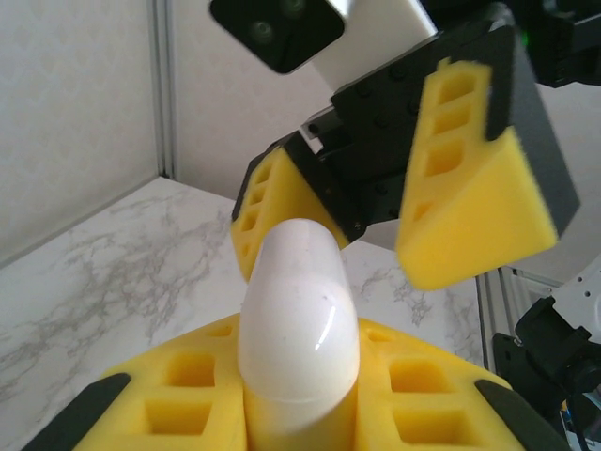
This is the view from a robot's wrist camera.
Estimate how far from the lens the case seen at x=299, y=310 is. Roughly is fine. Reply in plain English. As far as I can tell, the case seen at x=299, y=310 is 0.06 m from the camera.
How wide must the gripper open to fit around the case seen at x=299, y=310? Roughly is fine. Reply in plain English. The real-world width of the case seen at x=299, y=310 is close to 0.02 m.
